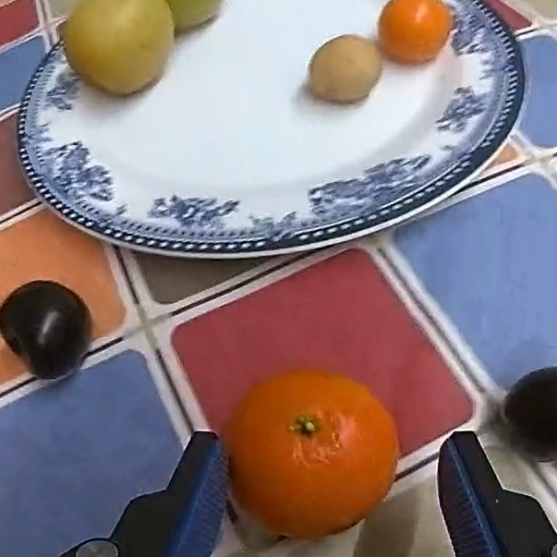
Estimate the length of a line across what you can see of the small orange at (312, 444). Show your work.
True size ≈ 3.8 cm
Endpoints: (304, 370), (323, 536)
Size in pixels = sqrt((323 - 304)^2 + (536 - 370)^2) = 167 px
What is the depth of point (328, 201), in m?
0.180
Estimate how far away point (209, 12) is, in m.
0.243
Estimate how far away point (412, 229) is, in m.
0.186
